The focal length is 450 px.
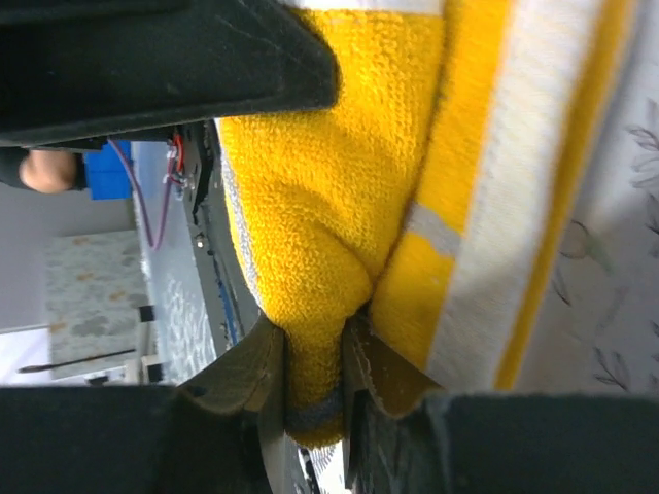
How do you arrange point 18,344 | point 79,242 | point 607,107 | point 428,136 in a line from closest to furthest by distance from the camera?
point 607,107 → point 428,136 → point 18,344 → point 79,242

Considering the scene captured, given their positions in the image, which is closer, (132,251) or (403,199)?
(403,199)

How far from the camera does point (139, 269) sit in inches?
88.15

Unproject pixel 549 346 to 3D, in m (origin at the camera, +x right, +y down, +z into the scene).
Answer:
(0.050, 0.022, 0.101)

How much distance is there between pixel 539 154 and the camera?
0.297 feet

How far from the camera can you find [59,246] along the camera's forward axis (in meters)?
2.17

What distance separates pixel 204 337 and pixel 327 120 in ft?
1.11

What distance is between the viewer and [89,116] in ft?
0.32

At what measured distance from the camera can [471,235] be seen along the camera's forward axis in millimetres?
104

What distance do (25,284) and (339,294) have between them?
242.0cm

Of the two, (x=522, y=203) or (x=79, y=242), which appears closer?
(x=522, y=203)

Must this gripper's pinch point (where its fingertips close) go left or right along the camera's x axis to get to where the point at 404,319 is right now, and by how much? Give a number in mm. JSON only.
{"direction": "right", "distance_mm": 24}

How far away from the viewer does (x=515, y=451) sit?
31mm

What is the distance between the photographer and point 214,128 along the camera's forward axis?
1.107 ft

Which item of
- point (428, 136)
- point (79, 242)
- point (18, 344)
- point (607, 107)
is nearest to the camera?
point (607, 107)

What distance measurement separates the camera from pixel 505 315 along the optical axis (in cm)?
10.1

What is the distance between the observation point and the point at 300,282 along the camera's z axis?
11.2cm

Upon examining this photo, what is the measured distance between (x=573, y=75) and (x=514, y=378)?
6.8cm

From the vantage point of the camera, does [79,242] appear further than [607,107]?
Yes

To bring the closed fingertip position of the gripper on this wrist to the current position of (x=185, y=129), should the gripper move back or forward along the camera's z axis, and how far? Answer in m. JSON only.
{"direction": "forward", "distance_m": 0.232}

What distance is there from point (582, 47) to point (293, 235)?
70 millimetres

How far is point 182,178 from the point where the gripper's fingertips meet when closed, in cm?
31.5

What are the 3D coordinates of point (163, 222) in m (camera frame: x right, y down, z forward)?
(-0.191, -0.028, 0.508)

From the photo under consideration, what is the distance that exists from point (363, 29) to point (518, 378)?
8.8 centimetres

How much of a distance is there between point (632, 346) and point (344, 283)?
0.06 m

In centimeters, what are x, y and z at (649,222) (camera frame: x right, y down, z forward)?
(5.8, -0.4, 8.1)

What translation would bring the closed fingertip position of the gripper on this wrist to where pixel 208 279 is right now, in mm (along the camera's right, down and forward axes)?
(-95, 8, 215)
